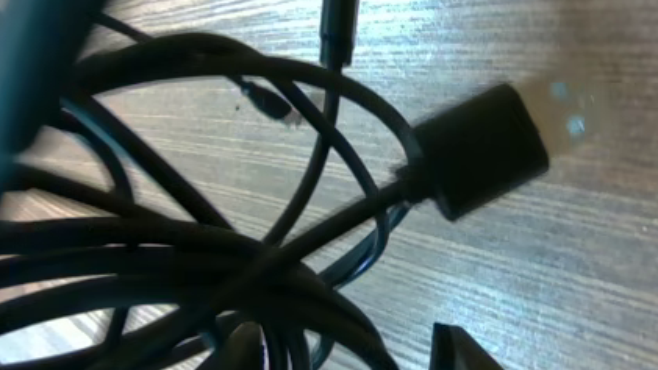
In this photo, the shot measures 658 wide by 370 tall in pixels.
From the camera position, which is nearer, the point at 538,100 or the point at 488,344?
the point at 538,100

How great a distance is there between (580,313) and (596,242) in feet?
0.073

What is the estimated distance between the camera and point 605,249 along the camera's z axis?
0.136 meters

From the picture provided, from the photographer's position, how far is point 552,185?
0.142 metres

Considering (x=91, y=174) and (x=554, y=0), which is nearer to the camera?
(x=554, y=0)

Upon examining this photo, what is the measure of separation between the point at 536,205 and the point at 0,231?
13.1 centimetres

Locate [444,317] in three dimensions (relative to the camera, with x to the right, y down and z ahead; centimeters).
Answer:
(4.1, 4.7, 17.9)

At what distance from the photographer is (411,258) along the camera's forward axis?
0.603ft

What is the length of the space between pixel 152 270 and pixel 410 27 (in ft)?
0.363

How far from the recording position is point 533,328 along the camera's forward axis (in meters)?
0.156

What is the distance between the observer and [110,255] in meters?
0.105

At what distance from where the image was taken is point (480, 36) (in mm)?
148

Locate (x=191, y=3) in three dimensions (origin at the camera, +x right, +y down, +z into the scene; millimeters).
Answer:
(-67, -89, 248)

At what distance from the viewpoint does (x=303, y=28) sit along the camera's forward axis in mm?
198

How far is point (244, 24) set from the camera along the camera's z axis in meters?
0.223

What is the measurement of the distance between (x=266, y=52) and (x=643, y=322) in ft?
0.551

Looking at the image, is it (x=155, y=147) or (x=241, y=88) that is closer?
(x=241, y=88)

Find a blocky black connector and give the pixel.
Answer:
[486, 150]
